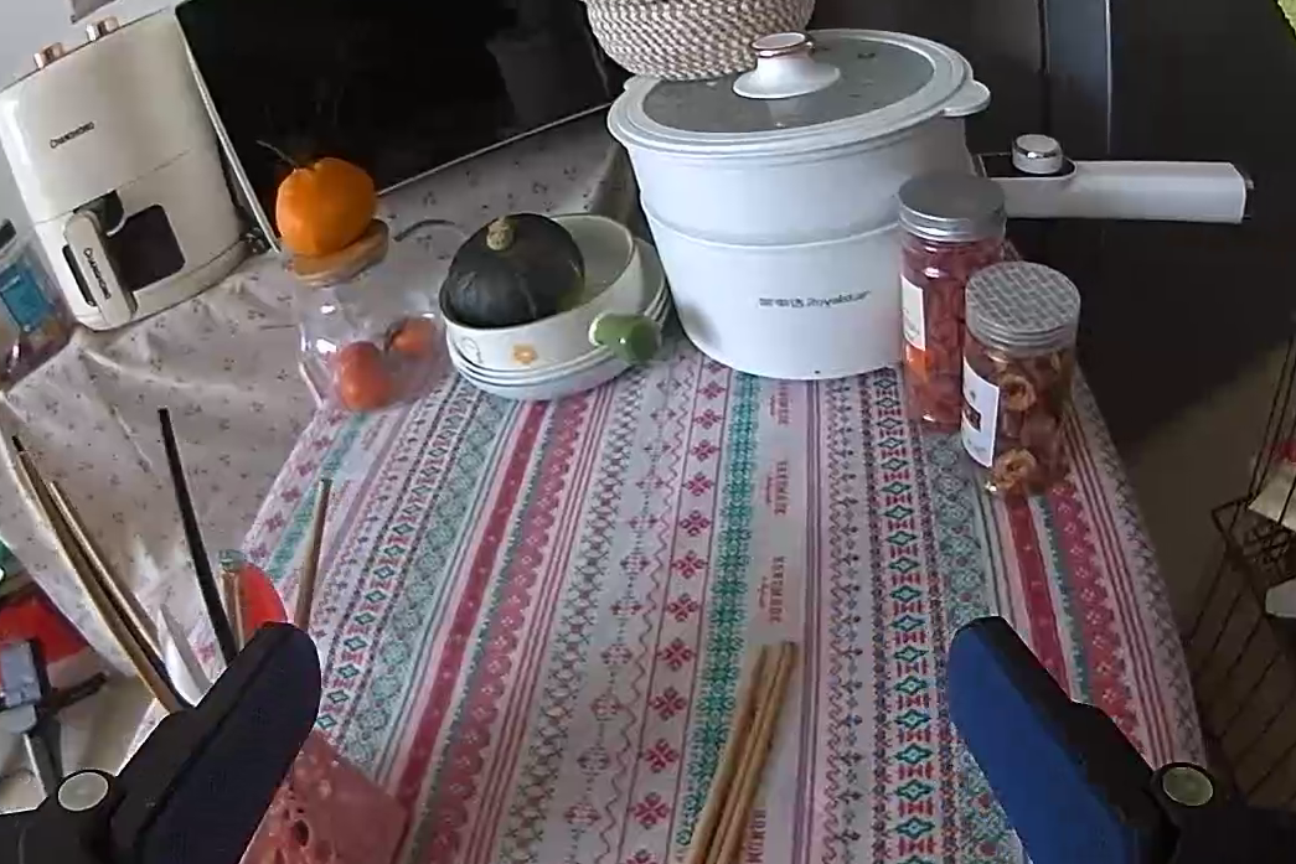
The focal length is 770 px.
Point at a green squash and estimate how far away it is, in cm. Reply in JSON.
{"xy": [517, 273], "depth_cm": 50.8}
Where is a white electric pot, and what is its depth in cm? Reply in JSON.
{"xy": [772, 172], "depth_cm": 38.2}
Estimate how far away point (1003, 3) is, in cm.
50.1
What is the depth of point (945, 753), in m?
0.290
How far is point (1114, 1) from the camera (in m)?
0.402
